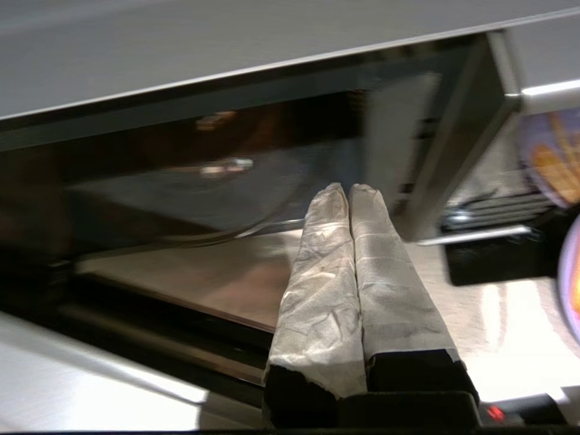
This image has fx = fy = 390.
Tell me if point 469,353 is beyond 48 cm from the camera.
no
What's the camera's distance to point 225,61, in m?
It's about 0.150 m away.
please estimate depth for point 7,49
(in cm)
I'd say 16.3 cm.
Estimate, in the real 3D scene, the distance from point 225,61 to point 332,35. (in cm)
They're about 4.2 cm apart.
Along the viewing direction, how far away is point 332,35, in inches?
The camera is 5.9 in from point 332,35.
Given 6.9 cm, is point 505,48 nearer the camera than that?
no
